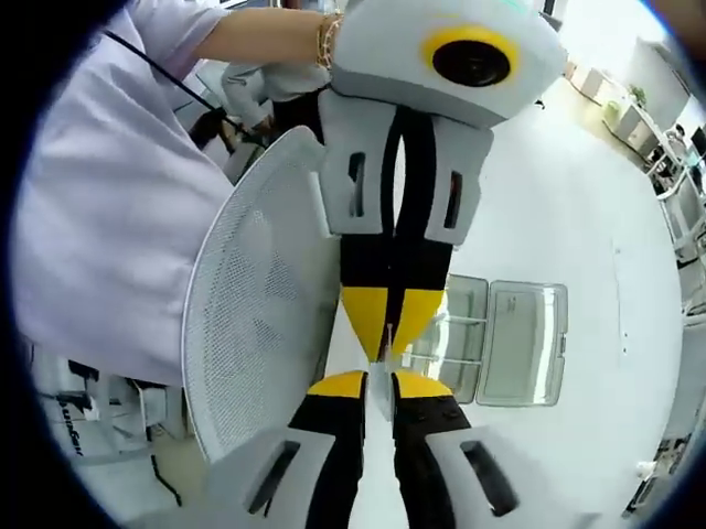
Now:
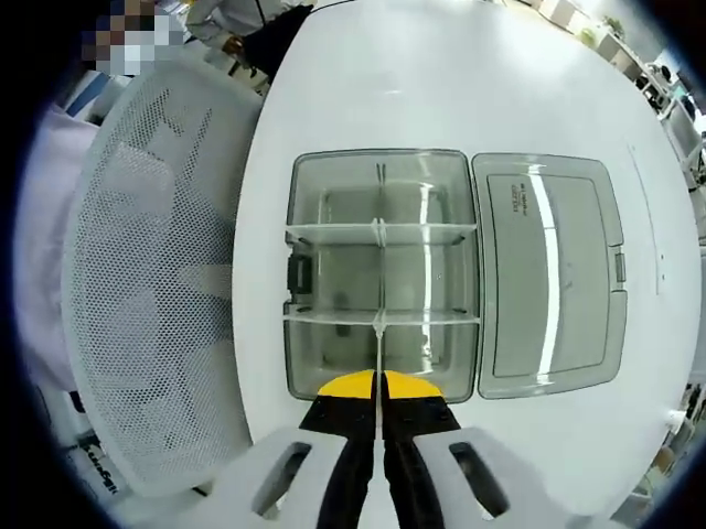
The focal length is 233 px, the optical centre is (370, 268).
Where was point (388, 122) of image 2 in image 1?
hidden
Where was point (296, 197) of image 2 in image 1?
hidden
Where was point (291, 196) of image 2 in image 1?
hidden
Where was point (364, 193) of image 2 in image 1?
hidden
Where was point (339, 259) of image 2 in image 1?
hidden
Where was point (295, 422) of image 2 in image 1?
hidden
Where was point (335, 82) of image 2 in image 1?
hidden
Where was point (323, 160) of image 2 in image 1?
hidden
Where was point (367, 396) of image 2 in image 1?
on the gripper
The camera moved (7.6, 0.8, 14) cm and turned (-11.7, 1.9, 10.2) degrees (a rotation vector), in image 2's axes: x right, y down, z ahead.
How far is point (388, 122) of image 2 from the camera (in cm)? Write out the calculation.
Match in image 1: hidden, so can't triangulate
Depth ≈ 18.6 cm
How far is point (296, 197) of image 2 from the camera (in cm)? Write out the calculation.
Match in image 1: hidden, so can't triangulate
Depth ≈ 13.9 cm
